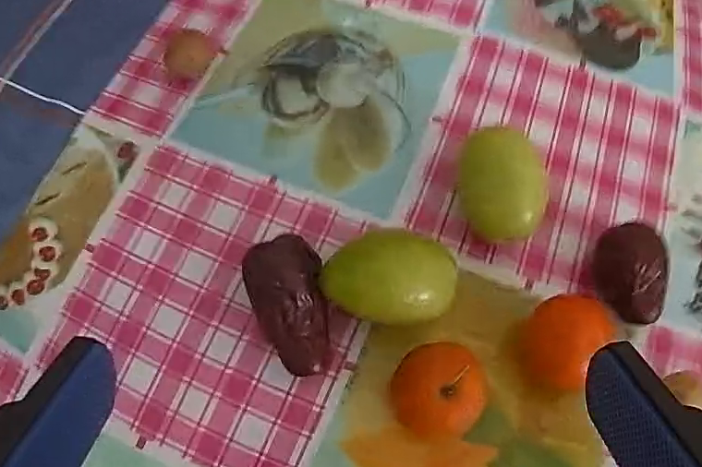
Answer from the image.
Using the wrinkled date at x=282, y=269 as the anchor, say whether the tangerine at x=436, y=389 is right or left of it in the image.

right

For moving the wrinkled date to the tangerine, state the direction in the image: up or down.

down

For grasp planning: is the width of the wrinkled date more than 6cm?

no

